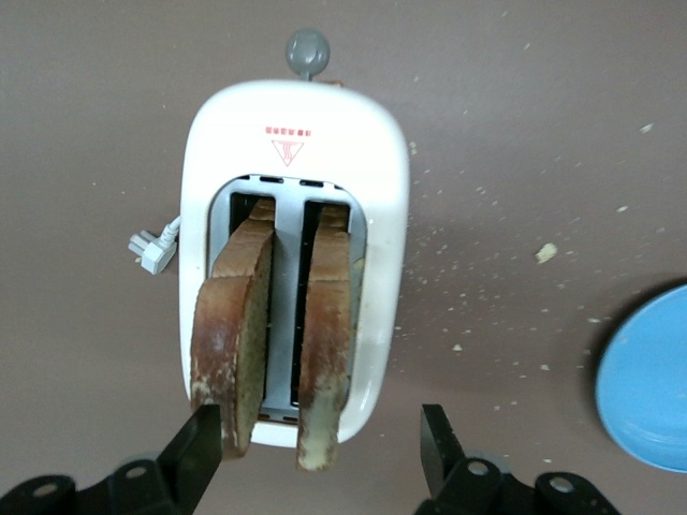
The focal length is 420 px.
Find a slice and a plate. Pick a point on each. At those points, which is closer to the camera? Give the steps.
Slice: pixel (230, 319), depth ≈ 17.0 cm
Plate: pixel (642, 369), depth ≈ 39.7 cm
Depths: 17.0 < 39.7
Closer to the camera: slice
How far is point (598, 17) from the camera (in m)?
0.333
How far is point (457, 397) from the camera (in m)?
0.423
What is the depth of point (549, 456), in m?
0.433
